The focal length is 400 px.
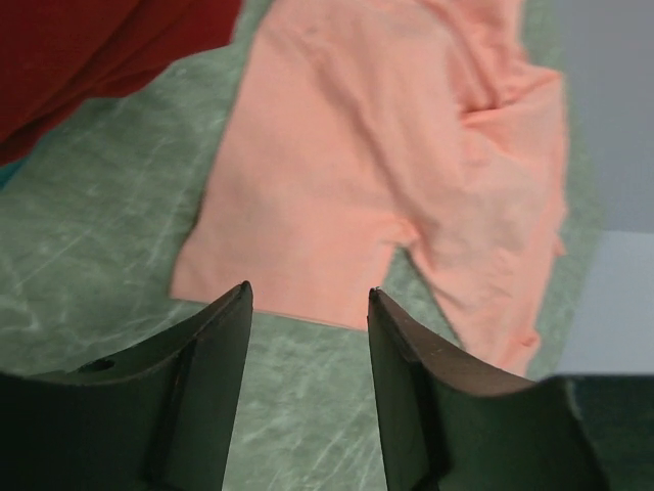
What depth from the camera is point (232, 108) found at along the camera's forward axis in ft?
0.789

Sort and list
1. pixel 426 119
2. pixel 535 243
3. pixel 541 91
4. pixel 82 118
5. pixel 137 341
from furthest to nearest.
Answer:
1. pixel 535 243
2. pixel 541 91
3. pixel 426 119
4. pixel 137 341
5. pixel 82 118

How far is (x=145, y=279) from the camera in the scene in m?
0.220

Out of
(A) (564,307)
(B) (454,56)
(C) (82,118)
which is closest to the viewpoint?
(C) (82,118)

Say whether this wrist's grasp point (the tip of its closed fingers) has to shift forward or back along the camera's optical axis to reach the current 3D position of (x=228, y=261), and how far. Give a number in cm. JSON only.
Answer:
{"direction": "forward", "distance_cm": 10.5}

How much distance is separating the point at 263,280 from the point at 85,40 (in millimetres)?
211

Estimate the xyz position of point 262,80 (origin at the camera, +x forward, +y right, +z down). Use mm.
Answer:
(251, -40, -106)

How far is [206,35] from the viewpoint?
111 millimetres

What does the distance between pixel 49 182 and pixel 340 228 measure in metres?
0.194

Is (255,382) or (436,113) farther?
(436,113)

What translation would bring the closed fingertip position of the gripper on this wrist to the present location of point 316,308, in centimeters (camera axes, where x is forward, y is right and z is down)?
(16.3, -0.1, 2.9)

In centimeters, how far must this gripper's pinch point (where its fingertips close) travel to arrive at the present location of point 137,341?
12.8

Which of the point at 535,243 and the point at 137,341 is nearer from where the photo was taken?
the point at 137,341

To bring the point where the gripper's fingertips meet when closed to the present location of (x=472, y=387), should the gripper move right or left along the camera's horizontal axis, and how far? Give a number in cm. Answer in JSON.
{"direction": "right", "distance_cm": 2.9}

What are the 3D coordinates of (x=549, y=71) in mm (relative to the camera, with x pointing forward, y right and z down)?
(444, 251, -198)

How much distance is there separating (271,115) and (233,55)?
0.135 ft

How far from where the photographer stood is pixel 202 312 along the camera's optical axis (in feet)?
0.371

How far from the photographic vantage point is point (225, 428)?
113mm

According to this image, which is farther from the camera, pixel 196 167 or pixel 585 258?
pixel 585 258

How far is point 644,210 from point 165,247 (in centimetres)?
91.8

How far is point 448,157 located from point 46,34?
0.970 ft

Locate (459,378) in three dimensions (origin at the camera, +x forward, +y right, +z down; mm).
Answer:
(71, 24, 23)

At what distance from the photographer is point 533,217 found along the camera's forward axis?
561 millimetres

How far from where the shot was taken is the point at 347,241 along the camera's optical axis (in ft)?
1.065

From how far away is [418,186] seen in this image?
1.071ft

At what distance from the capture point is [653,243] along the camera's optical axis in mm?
829

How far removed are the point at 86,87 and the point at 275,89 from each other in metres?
0.190
